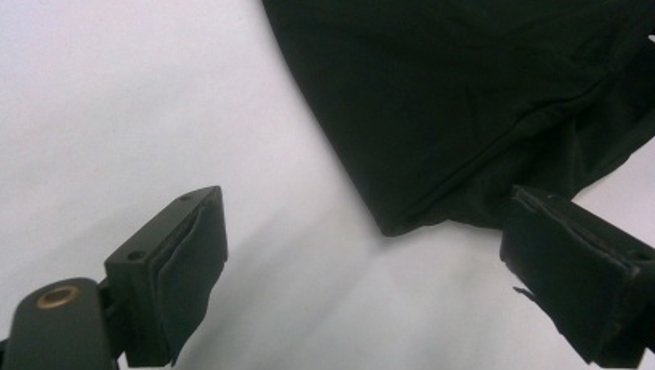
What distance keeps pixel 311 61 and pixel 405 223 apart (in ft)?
0.301

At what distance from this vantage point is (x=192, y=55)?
0.160m

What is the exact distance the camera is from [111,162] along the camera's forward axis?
12.9cm

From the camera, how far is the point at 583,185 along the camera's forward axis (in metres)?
0.185

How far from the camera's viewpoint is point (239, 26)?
0.174 m

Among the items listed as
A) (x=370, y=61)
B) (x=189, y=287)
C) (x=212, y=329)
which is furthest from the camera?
(x=370, y=61)

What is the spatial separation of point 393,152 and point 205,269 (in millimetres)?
104

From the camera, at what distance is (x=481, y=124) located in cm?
18.3

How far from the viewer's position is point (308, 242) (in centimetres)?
13.4

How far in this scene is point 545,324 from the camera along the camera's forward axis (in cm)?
14.4

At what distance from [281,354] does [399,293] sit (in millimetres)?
49

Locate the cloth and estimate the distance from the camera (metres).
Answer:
[470, 93], 0.193 metres

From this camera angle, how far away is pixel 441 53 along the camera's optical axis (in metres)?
0.202

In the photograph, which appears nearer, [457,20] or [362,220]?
[362,220]

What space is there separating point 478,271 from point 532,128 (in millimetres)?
93

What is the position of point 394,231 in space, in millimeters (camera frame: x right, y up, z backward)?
(28, -19, -143)

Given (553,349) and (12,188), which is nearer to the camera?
(12,188)

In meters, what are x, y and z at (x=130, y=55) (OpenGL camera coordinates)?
(-0.086, 0.057, -0.151)
